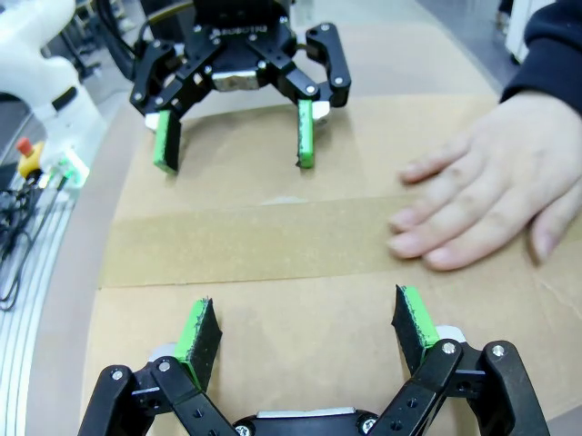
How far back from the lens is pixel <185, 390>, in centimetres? 8.4 centimetres
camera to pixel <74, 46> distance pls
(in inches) 102.0 inches
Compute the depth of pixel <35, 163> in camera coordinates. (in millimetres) 599 millimetres
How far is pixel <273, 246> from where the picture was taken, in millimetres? 183 millimetres
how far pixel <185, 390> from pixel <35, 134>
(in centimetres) 283.9 centimetres
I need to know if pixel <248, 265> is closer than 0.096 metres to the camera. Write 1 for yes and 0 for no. 0
